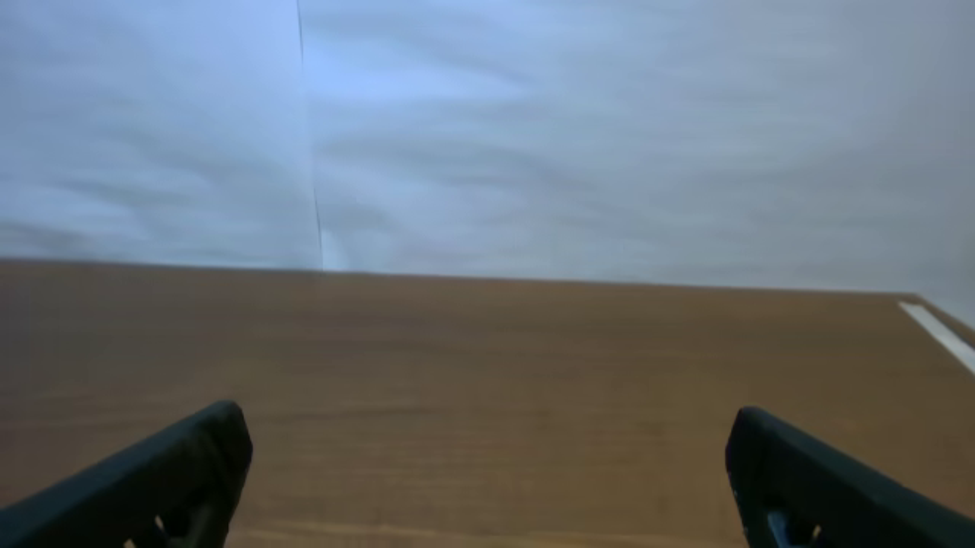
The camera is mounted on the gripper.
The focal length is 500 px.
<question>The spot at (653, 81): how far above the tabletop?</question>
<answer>26cm</answer>
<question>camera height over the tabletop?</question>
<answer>29cm</answer>
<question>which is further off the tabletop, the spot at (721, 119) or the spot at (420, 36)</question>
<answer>the spot at (420, 36)</answer>
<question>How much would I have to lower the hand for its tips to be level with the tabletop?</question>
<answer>22cm</answer>
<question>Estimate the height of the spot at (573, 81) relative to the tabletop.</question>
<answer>25cm</answer>
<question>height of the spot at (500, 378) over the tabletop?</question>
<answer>0cm</answer>
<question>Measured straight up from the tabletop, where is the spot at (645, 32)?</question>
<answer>31cm</answer>
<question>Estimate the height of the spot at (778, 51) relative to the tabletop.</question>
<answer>29cm</answer>
